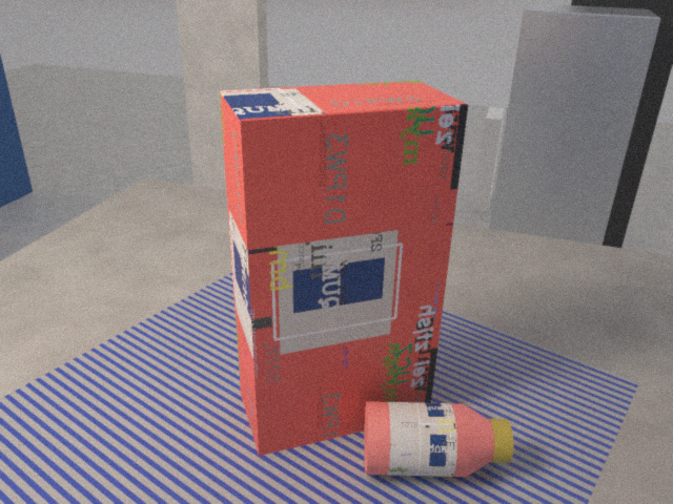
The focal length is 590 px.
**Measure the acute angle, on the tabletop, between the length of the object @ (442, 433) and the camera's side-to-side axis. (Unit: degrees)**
1

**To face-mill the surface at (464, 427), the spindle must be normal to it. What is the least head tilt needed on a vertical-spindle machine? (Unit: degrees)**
26

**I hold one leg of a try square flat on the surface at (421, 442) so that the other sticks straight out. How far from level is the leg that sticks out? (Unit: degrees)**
40

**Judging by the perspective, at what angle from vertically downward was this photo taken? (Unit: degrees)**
62

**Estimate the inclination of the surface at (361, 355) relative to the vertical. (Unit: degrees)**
0

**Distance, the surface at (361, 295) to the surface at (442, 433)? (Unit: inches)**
4

